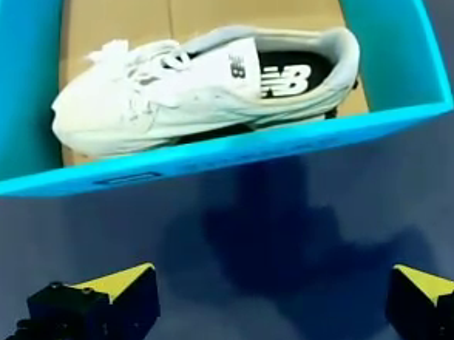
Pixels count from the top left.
Q: In the photo, does the white sneaker lie right or left of the tongue? Answer in JSON.
A: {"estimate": "left"}
Q: Is the white sneaker too wide for fingers limited to a 0.04 meters opening? Answer in JSON.
A: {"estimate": true}
